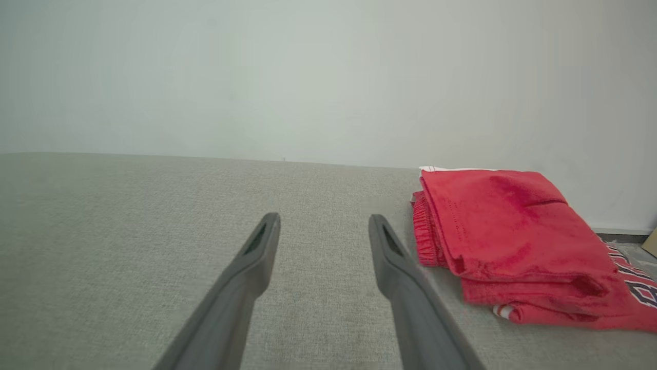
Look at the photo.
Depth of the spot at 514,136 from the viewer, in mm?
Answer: 644 millimetres
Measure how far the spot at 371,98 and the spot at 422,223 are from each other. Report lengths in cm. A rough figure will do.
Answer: 45 centimetres
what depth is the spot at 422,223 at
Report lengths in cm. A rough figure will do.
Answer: 24 centimetres
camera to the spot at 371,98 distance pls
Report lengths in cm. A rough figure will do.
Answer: 62 centimetres
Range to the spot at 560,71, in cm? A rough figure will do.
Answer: 57 centimetres
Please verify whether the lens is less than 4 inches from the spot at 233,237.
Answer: no
